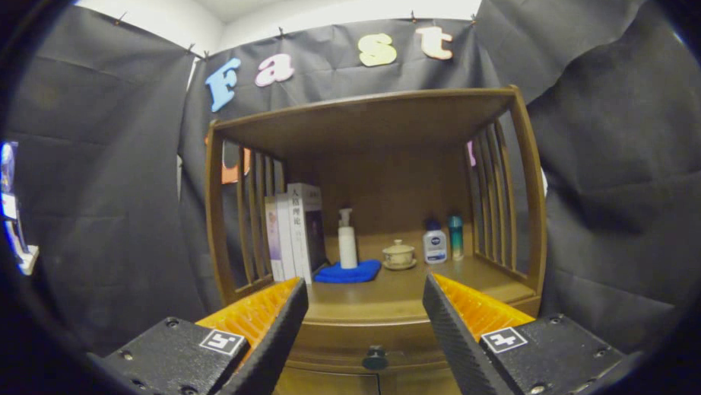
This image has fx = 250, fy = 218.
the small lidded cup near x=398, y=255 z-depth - 23.2 inches
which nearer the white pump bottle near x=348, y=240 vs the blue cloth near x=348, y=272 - the blue cloth
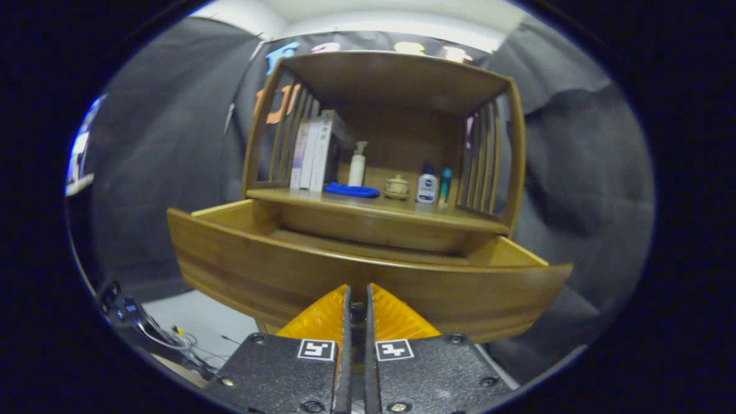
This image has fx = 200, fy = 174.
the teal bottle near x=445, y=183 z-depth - 24.9 inches
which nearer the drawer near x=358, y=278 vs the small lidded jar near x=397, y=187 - the drawer
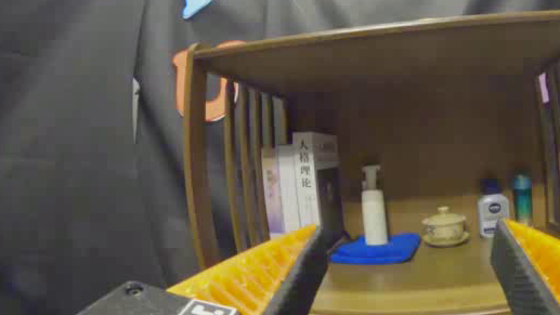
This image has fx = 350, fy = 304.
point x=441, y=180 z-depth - 25.4 inches
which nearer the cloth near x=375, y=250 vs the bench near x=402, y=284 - the bench
